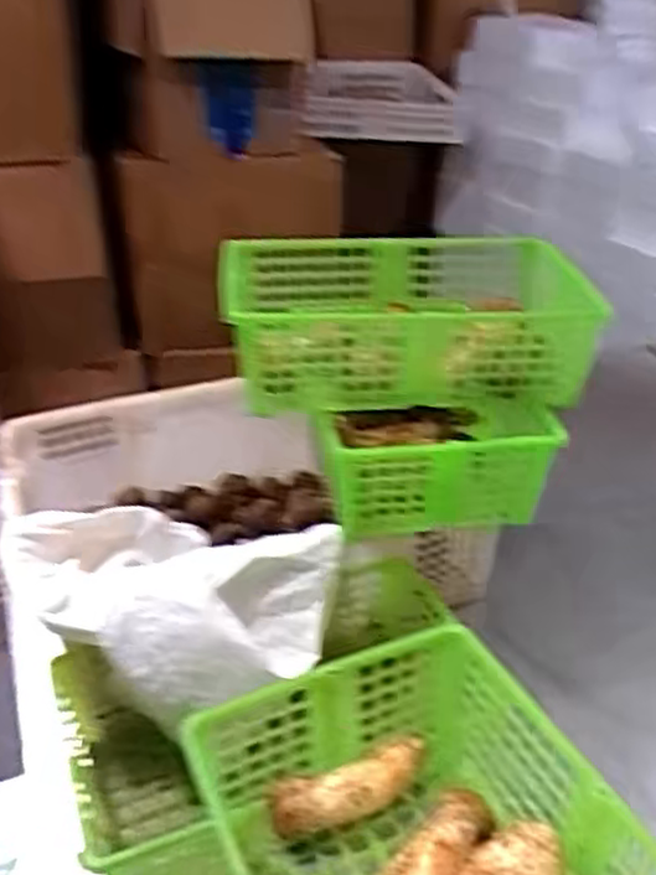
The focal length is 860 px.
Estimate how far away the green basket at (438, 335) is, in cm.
89.1
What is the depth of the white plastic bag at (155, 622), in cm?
77.2
